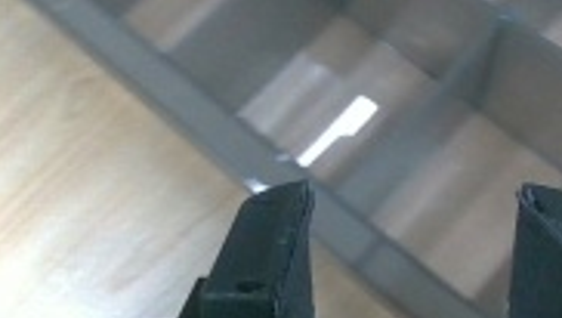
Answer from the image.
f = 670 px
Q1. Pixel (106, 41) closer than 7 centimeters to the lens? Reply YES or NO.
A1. NO.

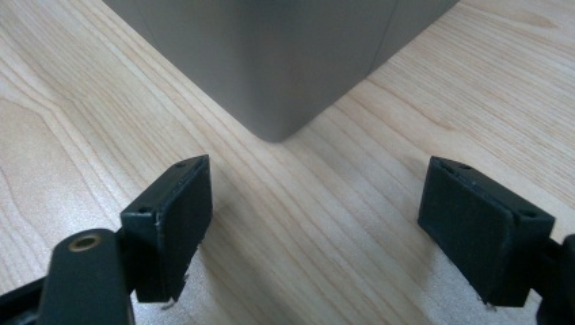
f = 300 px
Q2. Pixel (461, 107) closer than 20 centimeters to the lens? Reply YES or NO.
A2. YES.

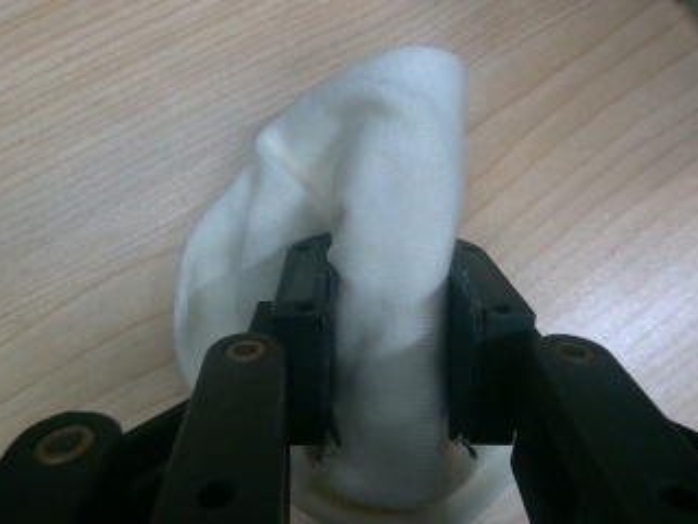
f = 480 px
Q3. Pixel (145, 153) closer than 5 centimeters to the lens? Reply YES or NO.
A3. NO.

